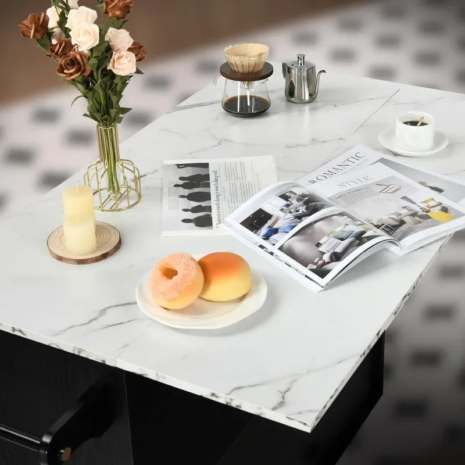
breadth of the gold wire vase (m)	0.1
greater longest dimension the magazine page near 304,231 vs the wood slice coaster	magazine page
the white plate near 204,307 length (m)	0.2
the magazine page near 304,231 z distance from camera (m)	1.9
